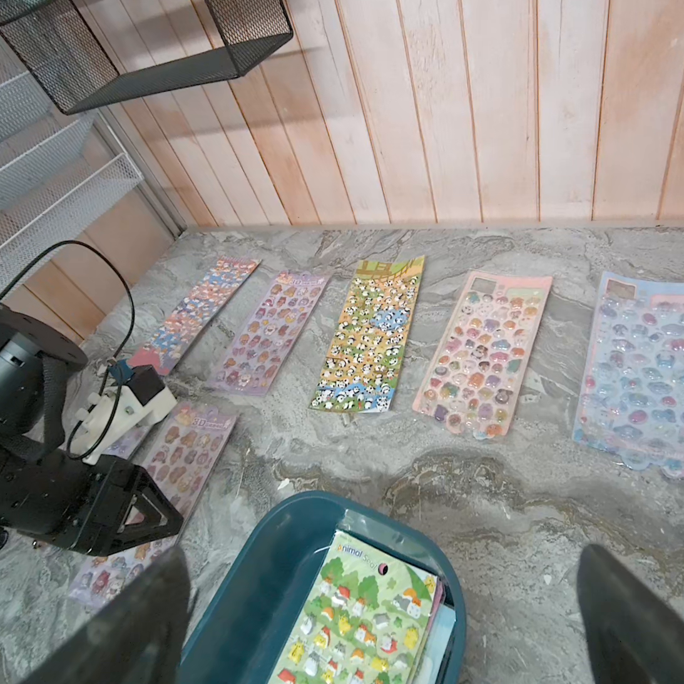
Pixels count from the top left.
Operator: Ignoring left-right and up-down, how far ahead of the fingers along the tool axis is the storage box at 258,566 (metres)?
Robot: 0.143 m
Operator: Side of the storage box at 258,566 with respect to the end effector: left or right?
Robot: Left
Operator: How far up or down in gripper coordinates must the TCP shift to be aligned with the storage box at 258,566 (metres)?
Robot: Down: 0.196 m
